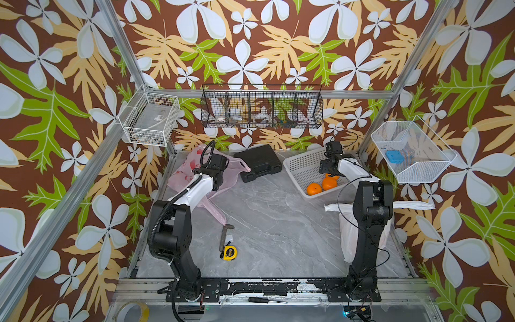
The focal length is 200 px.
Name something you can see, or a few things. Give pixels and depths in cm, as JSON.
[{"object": "yellow tape measure", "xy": [230, 253], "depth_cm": 82.3}]
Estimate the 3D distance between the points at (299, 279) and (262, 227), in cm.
26.2
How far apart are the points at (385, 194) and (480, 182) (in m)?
0.280
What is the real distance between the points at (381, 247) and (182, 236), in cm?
81.3
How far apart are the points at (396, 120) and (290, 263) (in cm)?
84.7
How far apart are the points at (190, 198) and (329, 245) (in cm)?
65.7
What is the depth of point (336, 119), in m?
1.092
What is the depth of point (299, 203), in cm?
100.1
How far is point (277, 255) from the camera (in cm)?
84.8
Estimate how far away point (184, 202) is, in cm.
51.9
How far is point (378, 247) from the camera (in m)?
0.626
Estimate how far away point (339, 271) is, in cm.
80.8
